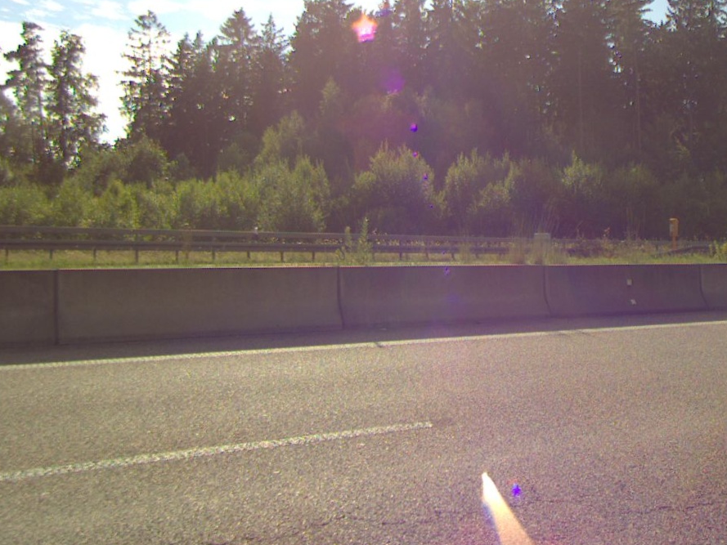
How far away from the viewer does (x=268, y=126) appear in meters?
73.8

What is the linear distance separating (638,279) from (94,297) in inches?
341

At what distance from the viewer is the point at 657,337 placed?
32.9 feet

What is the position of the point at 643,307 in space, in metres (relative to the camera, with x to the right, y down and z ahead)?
(4.72, 0.57, 13.26)

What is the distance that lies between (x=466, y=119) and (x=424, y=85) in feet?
18.8

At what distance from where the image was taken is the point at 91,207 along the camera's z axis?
159ft

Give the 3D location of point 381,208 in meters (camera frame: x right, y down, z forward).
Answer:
(1.18, -3.79, 49.40)

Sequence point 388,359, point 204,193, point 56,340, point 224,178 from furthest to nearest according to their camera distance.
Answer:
point 224,178 → point 204,193 → point 56,340 → point 388,359

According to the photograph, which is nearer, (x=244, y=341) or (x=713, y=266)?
(x=244, y=341)

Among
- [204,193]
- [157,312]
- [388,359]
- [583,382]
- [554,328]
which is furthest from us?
[204,193]

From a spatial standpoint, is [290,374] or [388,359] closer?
[290,374]

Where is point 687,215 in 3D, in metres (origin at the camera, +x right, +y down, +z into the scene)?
(25.35, -4.27, 60.92)

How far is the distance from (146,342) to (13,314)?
4.91ft

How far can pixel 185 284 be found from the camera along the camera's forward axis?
404 inches

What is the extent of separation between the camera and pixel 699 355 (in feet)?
28.7

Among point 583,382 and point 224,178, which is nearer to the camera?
point 583,382

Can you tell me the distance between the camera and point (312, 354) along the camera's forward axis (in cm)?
862

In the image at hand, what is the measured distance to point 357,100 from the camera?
250 ft

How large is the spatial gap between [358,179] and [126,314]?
142ft

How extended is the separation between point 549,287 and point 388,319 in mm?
2984

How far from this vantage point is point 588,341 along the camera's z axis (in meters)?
9.74

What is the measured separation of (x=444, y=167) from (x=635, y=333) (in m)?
55.7

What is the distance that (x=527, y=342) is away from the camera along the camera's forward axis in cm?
942
